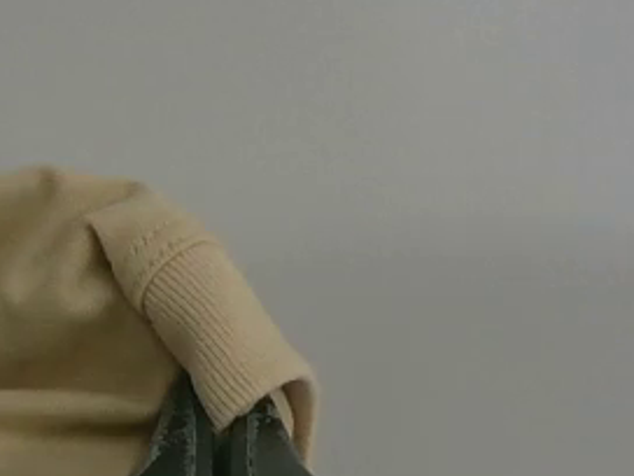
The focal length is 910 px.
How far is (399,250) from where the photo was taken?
393 mm

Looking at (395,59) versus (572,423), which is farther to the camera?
(572,423)

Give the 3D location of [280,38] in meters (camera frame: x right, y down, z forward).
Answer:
(-0.015, -0.079, 0.368)

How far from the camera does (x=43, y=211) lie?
0.508ft

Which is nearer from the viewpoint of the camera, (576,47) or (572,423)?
(576,47)

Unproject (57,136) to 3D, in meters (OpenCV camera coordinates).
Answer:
(-0.110, -0.043, 0.380)

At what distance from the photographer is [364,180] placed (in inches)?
15.14

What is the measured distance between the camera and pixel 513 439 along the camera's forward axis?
16.55 inches

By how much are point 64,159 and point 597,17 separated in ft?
0.73

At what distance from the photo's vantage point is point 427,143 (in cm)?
38.0

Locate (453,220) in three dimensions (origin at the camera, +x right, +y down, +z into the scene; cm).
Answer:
(5.6, -0.7, 38.8)

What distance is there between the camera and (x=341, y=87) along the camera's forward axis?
374 mm

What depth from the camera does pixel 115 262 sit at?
0.14 m

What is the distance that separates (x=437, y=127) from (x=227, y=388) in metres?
0.27

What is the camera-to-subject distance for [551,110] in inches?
14.80

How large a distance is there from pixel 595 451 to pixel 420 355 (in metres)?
0.09

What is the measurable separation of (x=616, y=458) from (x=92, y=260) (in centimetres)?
33.6

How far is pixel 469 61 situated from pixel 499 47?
0.01 m

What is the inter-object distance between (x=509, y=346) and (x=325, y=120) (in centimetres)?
12.8

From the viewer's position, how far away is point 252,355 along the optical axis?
0.412 feet

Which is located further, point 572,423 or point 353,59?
point 572,423
